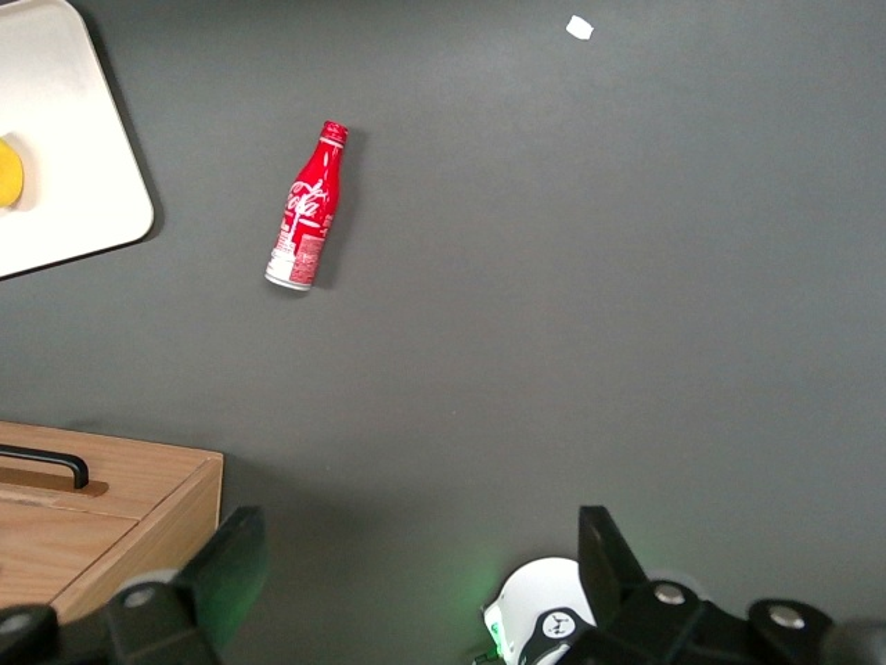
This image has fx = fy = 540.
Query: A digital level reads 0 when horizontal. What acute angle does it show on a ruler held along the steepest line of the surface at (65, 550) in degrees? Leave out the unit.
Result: 87
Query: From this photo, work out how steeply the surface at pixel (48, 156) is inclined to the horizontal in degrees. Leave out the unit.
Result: 0
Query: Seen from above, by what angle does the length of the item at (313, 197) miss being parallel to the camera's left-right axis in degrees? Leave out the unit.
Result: 71
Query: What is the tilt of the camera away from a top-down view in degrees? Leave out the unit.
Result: 11
